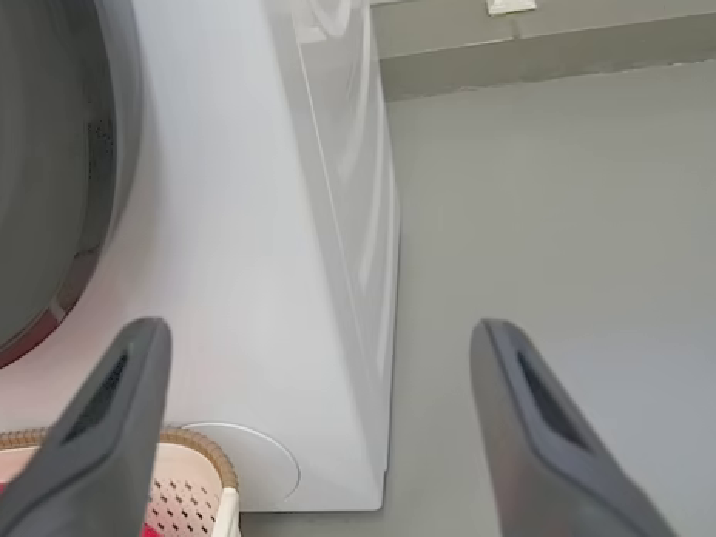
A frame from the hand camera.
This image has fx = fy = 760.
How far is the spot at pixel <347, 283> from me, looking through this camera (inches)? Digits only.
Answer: 19.6
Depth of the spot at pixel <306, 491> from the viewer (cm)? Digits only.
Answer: 58.7
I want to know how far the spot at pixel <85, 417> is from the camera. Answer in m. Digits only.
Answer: 0.088
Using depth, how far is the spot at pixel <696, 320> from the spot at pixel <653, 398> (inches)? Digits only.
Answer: 4.7
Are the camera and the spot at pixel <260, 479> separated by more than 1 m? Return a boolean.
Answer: False
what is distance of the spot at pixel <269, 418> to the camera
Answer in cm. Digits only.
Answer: 53.5
